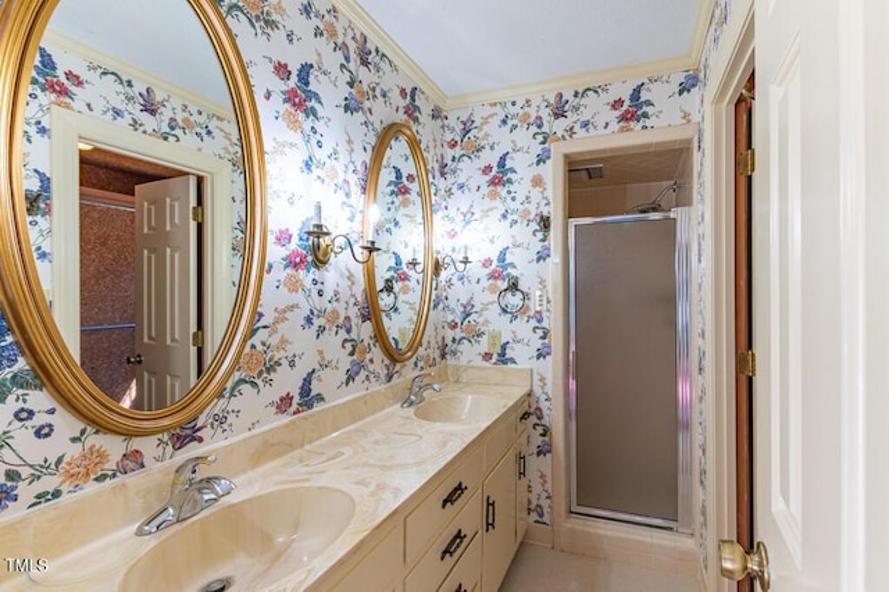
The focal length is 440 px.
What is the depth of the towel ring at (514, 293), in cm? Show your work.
Edge pixels: (518, 278), (499, 308)
True span ≈ 20.5 cm
Span in pixels = sqrt((518 - 499)^2 + (308 - 278)^2) = 36 px
Depth = focal length * true span / span in pixels = 440 * 20.5 / 36 = 250.6 cm
